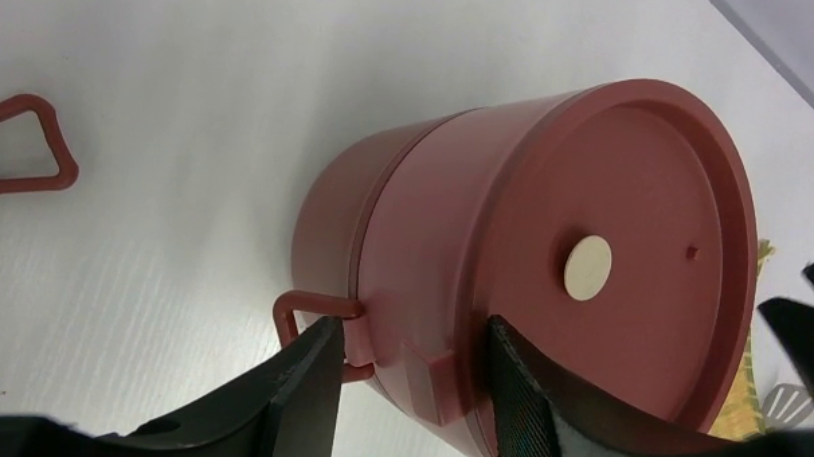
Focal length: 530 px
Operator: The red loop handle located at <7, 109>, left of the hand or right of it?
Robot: Confirmed: left.
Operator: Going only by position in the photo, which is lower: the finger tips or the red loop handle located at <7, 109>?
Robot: The finger tips are lower in the photo.
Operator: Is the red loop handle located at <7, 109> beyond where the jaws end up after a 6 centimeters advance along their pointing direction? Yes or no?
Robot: Yes
